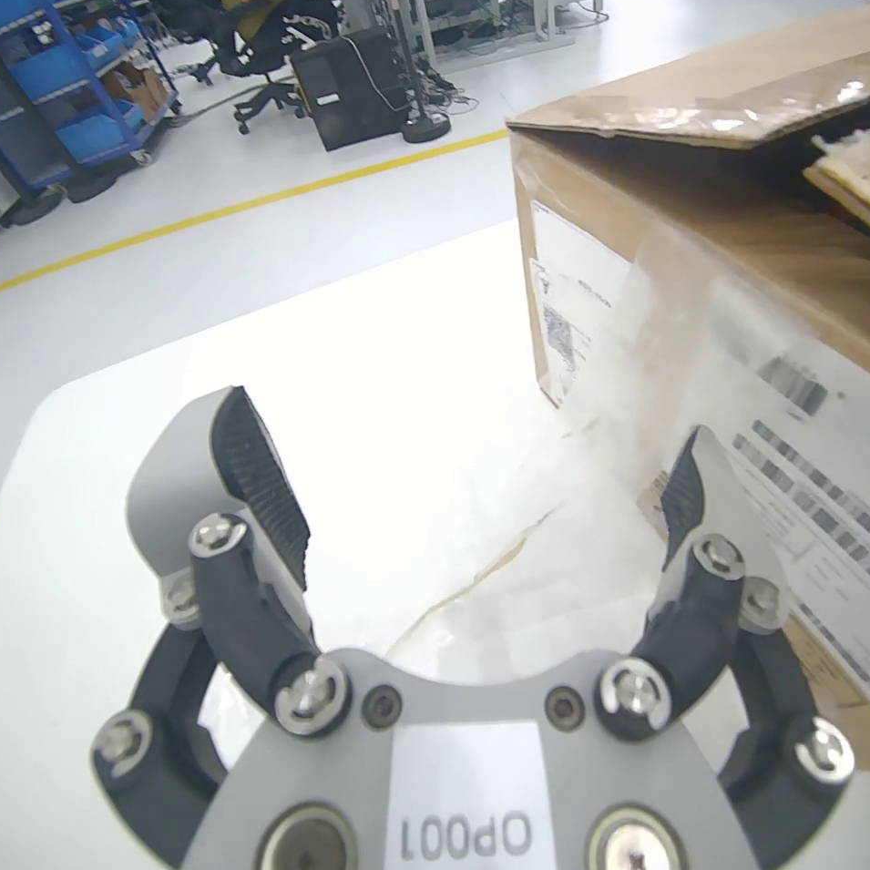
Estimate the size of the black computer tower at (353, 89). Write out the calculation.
Actual span ≈ 51.5 cm
Opposite edges: (306, 103), (404, 75)
Span in pixels = √((404 - 306)² + (103 - 75)²) = 102 px
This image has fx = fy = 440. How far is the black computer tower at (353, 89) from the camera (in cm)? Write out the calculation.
Distance = focal length × actual span / span in pixels = 440 × 51.5 / 102 = 222.2 cm
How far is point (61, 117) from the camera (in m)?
2.401
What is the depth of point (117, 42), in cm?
255.7
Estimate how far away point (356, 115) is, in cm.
220.6
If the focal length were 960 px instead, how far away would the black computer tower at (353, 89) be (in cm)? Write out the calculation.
Distance = focal length × actual span / span in pixels = 960 × 51.5 / 102 = 484.7 cm
